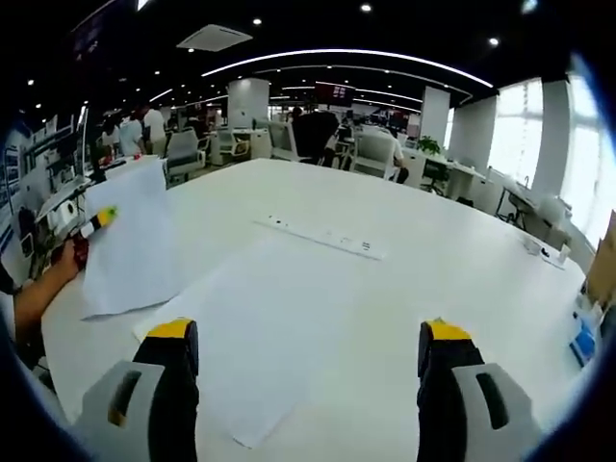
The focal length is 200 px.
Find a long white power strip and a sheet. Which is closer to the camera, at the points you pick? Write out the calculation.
Long white power strip: pixel (339, 241), depth ~ 40.6 cm
Sheet: pixel (270, 312), depth ~ 25.0 cm
Comparison: 25.0 < 40.6
Answer: sheet
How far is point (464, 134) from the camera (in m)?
3.792
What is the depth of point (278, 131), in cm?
173.3
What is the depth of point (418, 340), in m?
0.214
